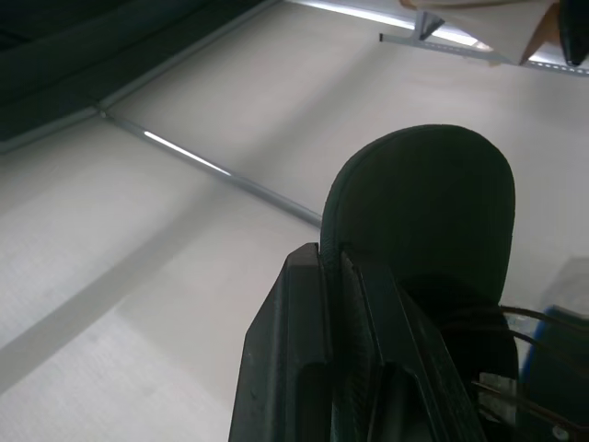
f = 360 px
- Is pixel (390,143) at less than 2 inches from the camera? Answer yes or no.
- no
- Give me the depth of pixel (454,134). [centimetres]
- The depth is 11.9 centimetres.
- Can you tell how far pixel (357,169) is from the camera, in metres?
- Maybe 0.100 metres.
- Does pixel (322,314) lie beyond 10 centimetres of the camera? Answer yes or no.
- no
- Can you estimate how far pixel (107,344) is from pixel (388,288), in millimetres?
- Approximately 835 millimetres.
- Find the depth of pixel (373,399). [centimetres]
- Estimated at 6.5 centimetres.
